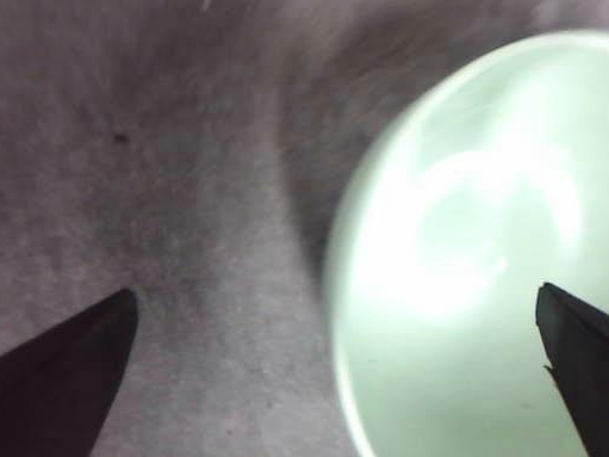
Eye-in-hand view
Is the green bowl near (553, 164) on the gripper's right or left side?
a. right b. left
a
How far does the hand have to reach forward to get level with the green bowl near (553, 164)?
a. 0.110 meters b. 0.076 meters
b
